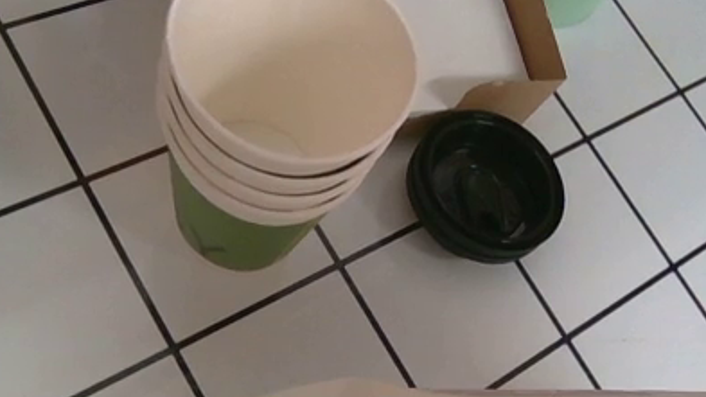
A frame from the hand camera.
> Teleop here, how wide is the loose black lid at 485,185 so I can set the jaws? Roughly is fine.
about 0.09 metres
